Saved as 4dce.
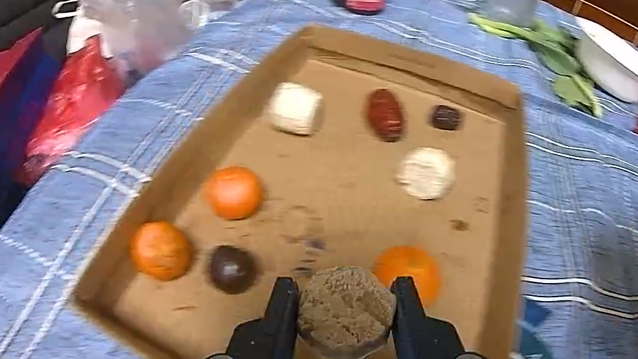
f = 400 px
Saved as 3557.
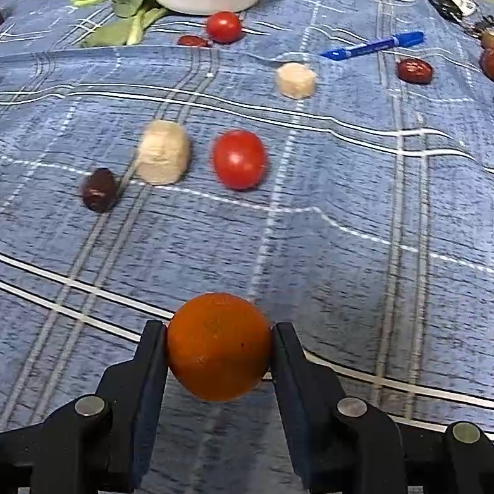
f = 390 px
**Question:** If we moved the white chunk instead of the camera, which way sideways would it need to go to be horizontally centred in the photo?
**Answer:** right

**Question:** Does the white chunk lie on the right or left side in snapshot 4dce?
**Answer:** right

